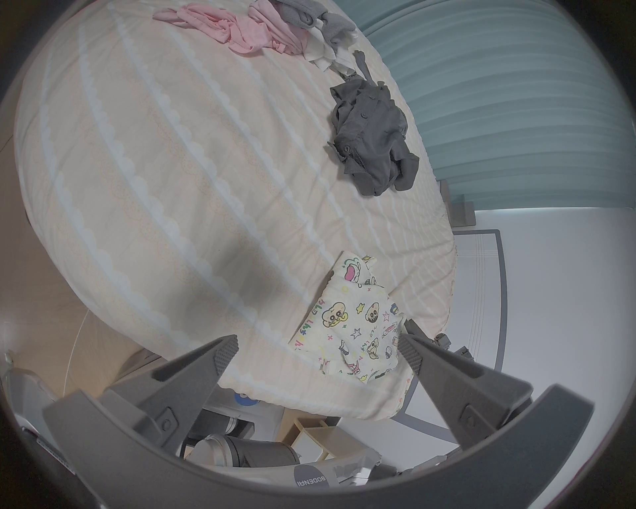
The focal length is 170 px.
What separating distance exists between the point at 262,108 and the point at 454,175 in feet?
5.671

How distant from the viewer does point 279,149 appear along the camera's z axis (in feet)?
0.760

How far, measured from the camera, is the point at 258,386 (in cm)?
21.1

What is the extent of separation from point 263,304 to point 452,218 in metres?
1.734

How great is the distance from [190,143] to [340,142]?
9.43 inches

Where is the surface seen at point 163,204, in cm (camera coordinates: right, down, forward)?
(-16.1, -5.2, 13.7)

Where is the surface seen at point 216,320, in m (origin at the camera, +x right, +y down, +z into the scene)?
(-0.118, 0.077, 0.175)

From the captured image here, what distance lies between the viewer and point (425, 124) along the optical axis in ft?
3.270

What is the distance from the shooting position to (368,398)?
416 millimetres

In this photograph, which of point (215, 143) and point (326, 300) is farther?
point (326, 300)

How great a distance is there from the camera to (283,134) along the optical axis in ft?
0.771

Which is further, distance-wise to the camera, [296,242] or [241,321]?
[296,242]

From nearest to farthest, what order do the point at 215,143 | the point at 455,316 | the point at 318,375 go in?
1. the point at 215,143
2. the point at 318,375
3. the point at 455,316

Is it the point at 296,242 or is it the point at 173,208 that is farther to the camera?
the point at 296,242

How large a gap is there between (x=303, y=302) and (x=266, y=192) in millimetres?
170

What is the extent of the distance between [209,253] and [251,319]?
0.097m

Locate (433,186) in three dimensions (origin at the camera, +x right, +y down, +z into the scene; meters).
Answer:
(0.757, -0.443, 0.944)

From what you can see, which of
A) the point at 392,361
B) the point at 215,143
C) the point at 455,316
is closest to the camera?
the point at 215,143

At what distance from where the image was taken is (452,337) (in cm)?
77.8

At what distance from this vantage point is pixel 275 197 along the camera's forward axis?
0.754 feet

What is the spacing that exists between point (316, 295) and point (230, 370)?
0.558ft

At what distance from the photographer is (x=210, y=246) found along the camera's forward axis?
0.570 feet

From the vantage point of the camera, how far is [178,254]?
15.0 centimetres
